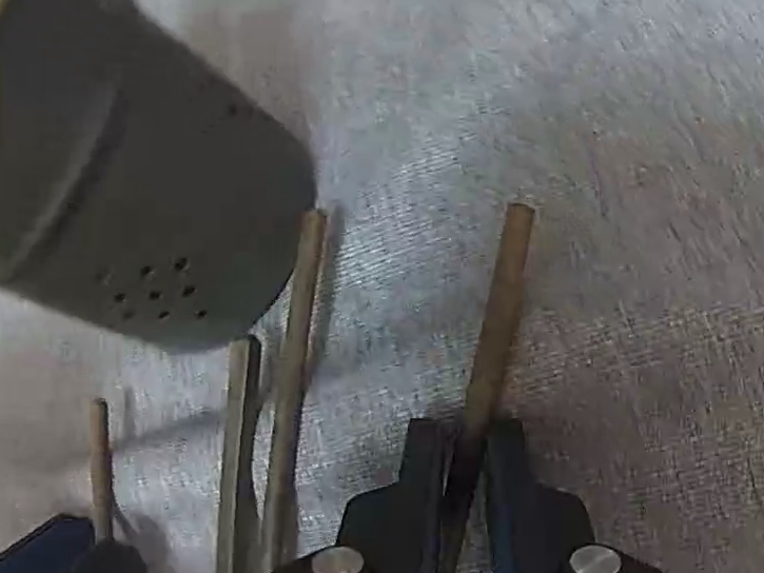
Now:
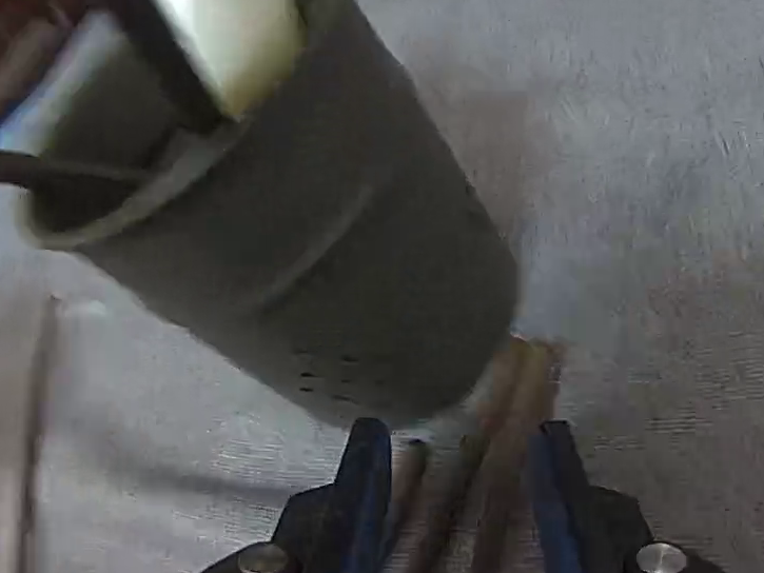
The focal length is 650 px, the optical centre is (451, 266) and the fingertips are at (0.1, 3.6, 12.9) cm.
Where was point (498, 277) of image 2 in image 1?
[283, 161]
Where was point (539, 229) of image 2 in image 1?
[321, 111]
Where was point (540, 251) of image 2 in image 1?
[326, 130]
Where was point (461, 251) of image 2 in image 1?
[230, 143]
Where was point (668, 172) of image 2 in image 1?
[433, 22]
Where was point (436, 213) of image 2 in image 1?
[189, 110]
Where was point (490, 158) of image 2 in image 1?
[270, 65]
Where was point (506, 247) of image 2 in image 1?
[291, 135]
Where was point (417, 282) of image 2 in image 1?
[191, 189]
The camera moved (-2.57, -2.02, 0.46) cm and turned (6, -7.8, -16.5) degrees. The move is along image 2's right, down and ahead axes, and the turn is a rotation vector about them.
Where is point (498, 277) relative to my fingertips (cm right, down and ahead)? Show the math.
Match in image 1: (283, 161)
Lens distortion: small
Without the rotation = (283, 161) rotated by (-6, 7.8, 16.5) degrees = (401, 201)
Disparity in x = 401 - 498 = -97 px
Pixels from centre = 401 - 451 = -50 px
Depth = (focal length × move right - pixels from centre × move ahead) / disparity = (650 × (-2.57) - (-50) × 0.46) / (-97) = (-1670.5 - (-23)) / (-97) = -1647.5 / (-97) = 17.0 cm
Right of the camera = (x - centre x) × depth / focal length = (498 - 451) × 17.0 / 650 = 1.2 cm
Down from the camera = (y - centre y) × depth / focal length = (277 - 266) × 17.0 / 650 = 0.3 cm
Offset = (right, down, depth) - fingertips = (1.2, 0.3, 17.0) - (0.1, 3.6, 12.9) = (1.1, -3.3, 4.1) cm
Between the fingers? no
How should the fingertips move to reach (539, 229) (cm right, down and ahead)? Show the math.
Match in image 1: (321, 111)
Lens distortion: small
Without the rotation = (321, 111) rotated by (-6, 7.8, 16.5) degrees = (450, 165)
Disparity in x = 450 - 539 = -89 px
Pixels from centre = 450 - 451 = -1 px
Depth = (focal length × move right - pixels from centre × move ahead) / disparity = (650 × (-2.57) - (-1) × 0.46) / (-89) = (-1670.5 - (-0.46)) / (-89) = -1670.04 / (-89) = 18.8 cm
Right of the camera = (x - centre x) × depth / focal length = (539 - 451) × 18.8 / 650 = 2.5 cm
Down from the camera = (y - centre y) × depth / focal length = (229 - 266) × 18.8 / 650 = -1.1 cm
Offset = (right, down, depth) - fingertips = (2.5, -1.1, 18.8) - (0.1, 3.6, 12.9) = (2.4, -4.7, 5.9) cm
Between the fingers? no
